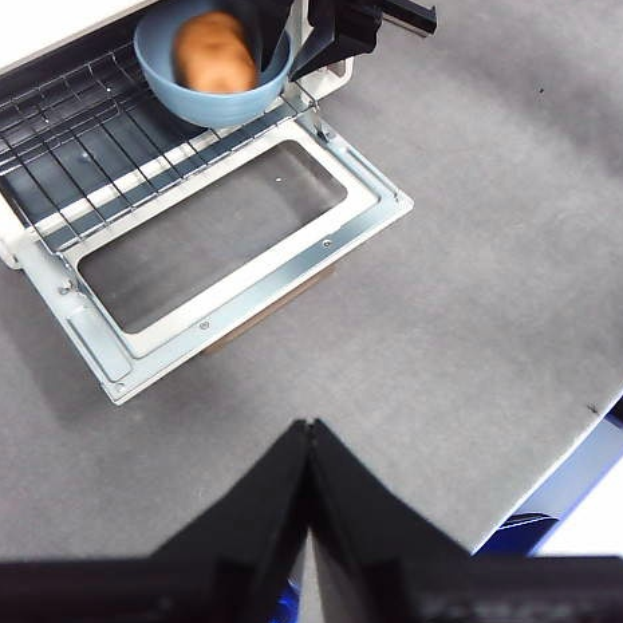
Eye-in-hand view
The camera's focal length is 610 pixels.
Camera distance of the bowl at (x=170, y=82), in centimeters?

47 centimeters.

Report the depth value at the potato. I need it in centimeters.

47 centimeters.

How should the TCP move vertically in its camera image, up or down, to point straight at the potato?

Up.

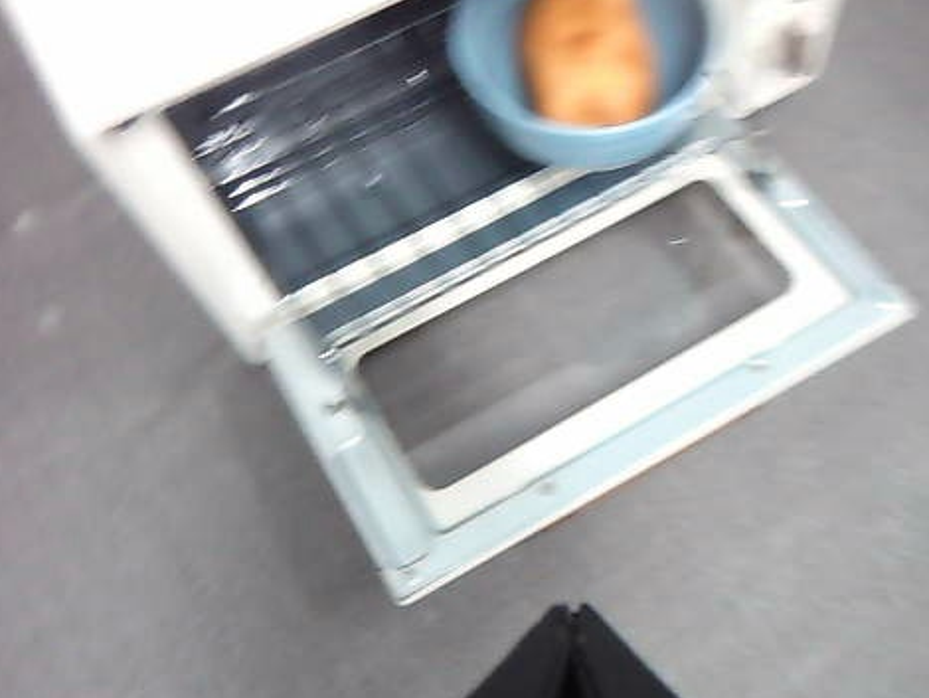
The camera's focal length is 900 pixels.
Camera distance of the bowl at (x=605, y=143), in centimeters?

44 centimeters.

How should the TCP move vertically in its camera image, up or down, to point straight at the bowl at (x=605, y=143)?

Up.

